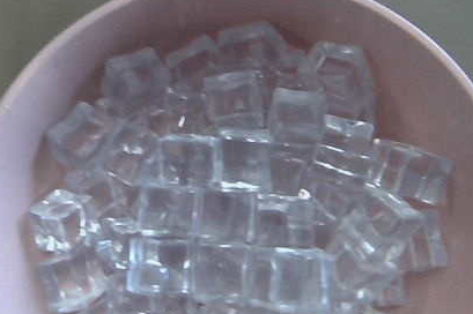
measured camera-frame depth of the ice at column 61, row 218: 23.7 centimetres
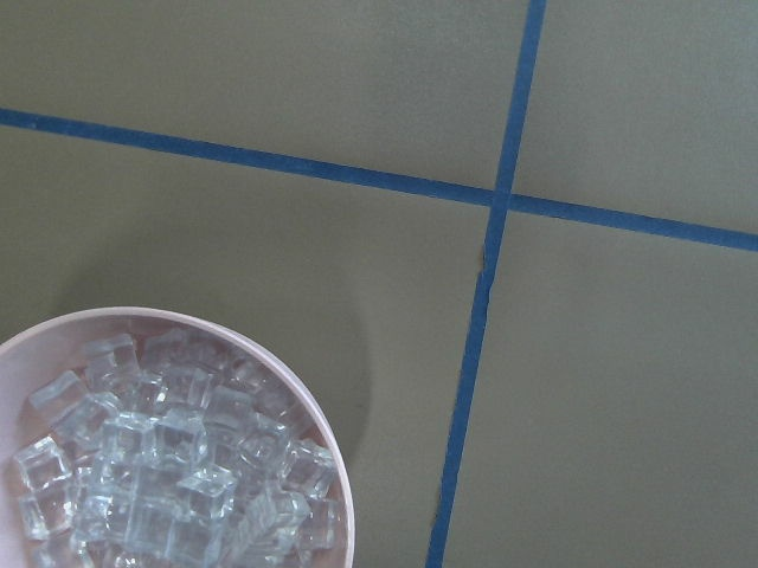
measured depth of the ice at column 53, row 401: 29.4 centimetres
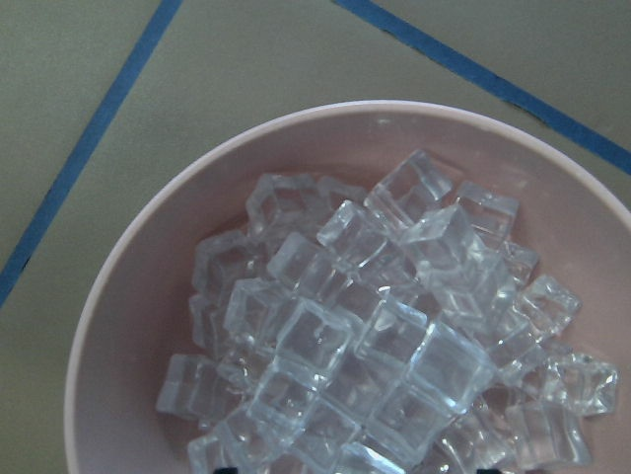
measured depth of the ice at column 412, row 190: 17.1 centimetres
